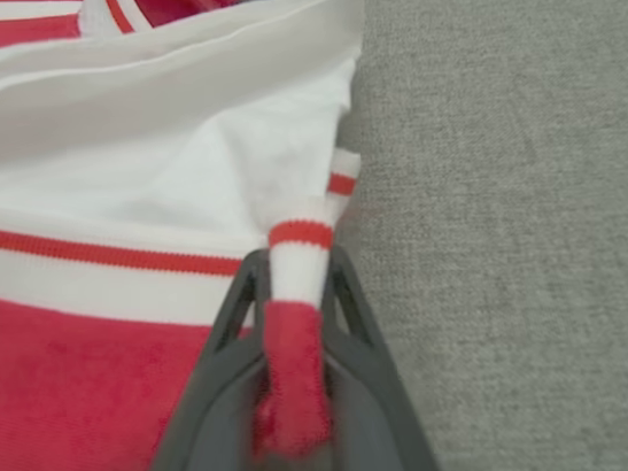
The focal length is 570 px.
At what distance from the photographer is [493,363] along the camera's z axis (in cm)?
10.9

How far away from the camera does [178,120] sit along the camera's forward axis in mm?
132

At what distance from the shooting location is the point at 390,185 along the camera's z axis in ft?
0.458

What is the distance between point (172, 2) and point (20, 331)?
111 millimetres

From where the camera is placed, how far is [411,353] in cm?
11.3

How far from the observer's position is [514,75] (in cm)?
16.0

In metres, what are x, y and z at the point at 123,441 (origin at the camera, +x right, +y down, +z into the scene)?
(-0.032, 0.035, 0.097)

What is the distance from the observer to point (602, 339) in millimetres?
109

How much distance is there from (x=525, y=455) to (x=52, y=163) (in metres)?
0.113

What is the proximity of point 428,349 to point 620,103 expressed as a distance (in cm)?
8.7

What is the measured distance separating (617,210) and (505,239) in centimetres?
2.5

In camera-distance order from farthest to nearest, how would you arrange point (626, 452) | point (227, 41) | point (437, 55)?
point (437, 55)
point (227, 41)
point (626, 452)

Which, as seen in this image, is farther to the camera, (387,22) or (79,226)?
(387,22)

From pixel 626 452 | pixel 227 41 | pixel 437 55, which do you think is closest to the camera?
pixel 626 452

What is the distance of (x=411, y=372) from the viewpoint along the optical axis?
110 millimetres

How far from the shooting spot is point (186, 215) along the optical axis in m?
0.114

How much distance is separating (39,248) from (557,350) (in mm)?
104

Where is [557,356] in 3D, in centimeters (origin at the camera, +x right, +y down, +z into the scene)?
(4.4, 2.2, 10.9)

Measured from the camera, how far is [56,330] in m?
0.111

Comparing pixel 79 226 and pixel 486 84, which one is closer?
pixel 79 226

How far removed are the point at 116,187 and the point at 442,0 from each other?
0.446 feet

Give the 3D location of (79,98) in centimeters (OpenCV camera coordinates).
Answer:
(-5.4, -3.1, 12.3)

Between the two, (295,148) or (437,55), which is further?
(437,55)
